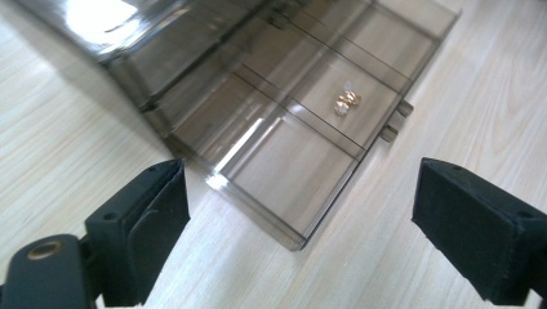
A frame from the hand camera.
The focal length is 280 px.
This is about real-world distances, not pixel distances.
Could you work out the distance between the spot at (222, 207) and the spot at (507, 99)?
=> I'd say 24.7 centimeters.
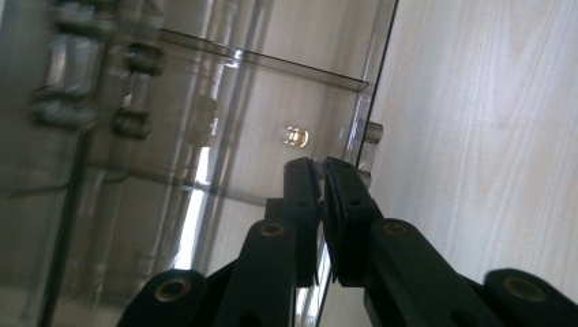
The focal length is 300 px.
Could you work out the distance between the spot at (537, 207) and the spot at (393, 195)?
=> I'd say 8.5 centimeters.
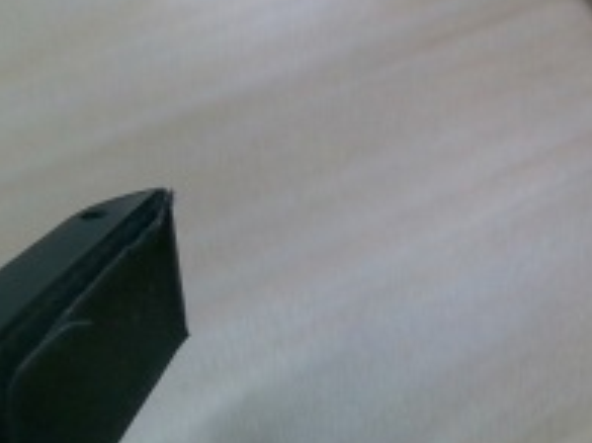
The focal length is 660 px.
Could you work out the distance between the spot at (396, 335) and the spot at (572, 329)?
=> I'd say 4.0 centimeters.
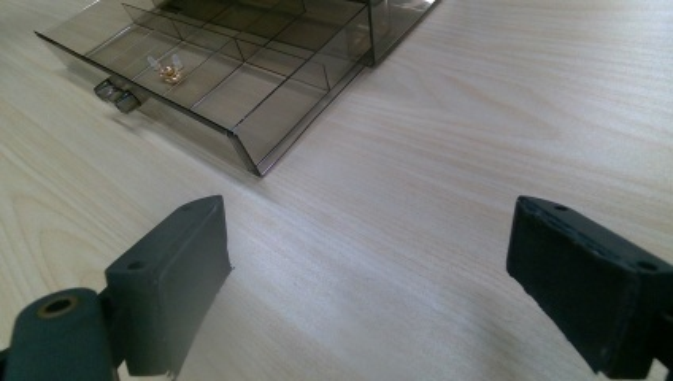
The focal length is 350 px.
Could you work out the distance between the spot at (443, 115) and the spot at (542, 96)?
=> I'd say 5.0 centimeters.
